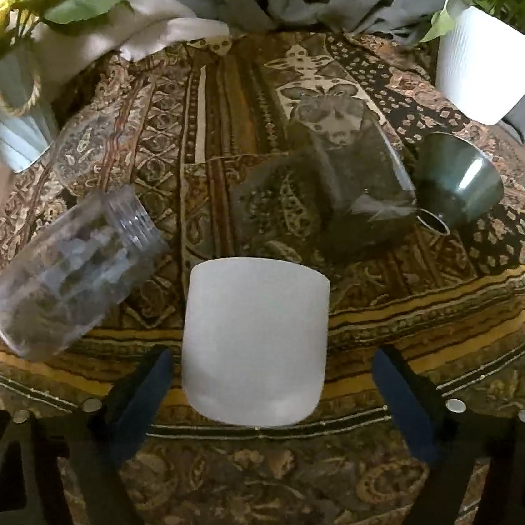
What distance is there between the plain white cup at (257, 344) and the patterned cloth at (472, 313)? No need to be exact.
159 mm
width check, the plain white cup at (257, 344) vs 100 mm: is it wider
No
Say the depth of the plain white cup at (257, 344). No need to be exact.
102 mm
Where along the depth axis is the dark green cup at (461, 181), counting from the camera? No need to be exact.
147 mm
